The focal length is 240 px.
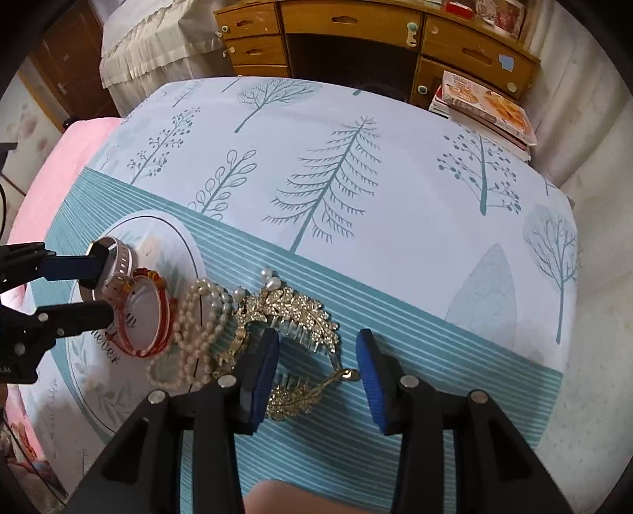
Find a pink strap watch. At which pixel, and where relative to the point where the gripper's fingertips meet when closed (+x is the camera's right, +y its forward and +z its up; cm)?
(118,260), offset (-15.7, 1.4, 4.6)

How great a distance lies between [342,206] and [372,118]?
0.107m

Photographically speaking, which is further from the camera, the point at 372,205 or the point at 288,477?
the point at 372,205

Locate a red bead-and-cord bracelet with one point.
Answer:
[150, 320]

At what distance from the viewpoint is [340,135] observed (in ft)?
0.582

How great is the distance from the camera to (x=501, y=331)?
119 mm

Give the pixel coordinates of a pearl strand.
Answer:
(198, 327)

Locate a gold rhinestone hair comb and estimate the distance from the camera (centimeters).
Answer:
(300, 320), 13.2 centimeters

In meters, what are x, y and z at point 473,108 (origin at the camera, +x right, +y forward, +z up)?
(0.322, 0.333, 0.339)

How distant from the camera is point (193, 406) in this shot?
0.222ft

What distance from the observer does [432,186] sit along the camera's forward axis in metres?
0.155

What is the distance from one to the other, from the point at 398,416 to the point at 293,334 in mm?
78

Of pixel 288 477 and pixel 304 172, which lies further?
pixel 304 172

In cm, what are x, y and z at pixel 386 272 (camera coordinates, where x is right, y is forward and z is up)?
(4.0, 13.9, 0.0)

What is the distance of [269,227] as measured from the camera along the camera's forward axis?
155mm

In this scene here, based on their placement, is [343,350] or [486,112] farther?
[486,112]

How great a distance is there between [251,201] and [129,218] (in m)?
0.132

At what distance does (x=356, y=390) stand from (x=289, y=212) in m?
0.117

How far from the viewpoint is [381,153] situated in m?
0.168

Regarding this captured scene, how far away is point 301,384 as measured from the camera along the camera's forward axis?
0.122 m

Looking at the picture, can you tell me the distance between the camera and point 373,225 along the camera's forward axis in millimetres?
149
